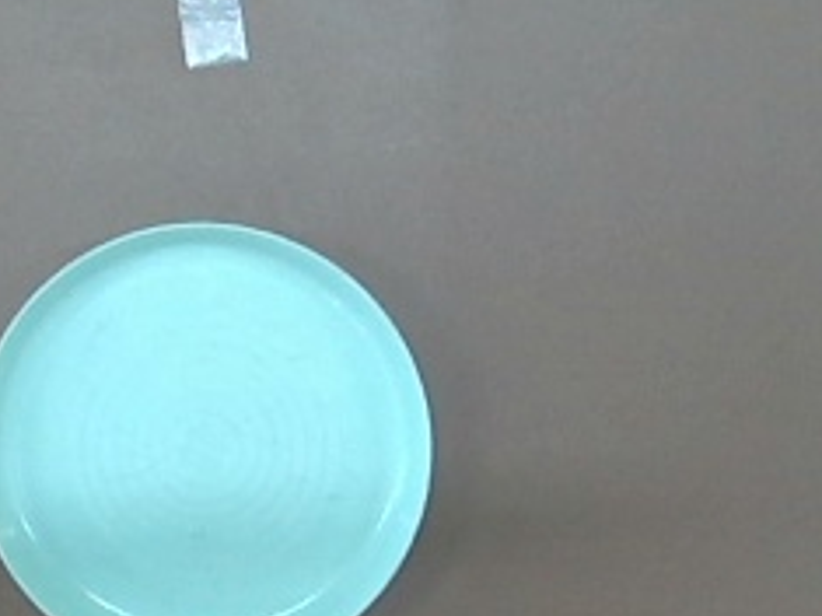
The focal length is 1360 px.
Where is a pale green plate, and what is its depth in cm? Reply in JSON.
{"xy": [204, 435], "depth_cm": 56.1}
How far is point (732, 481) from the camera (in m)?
0.565
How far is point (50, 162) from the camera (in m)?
0.542
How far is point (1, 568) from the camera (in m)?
0.572
